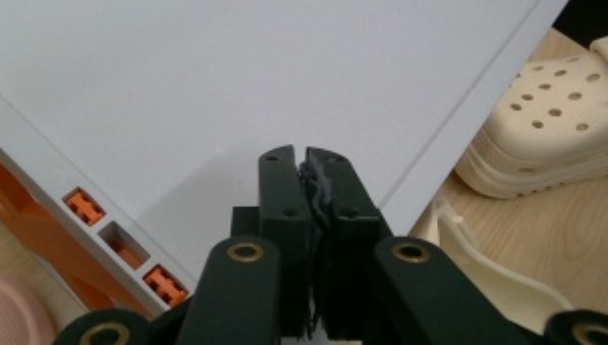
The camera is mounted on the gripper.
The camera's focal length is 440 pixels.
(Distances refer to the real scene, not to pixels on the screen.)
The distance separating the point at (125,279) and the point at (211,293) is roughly 41 mm.
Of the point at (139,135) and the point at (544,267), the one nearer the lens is the point at (139,135).
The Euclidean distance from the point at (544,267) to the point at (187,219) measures 325 mm.
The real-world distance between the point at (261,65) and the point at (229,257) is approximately 83 mm.
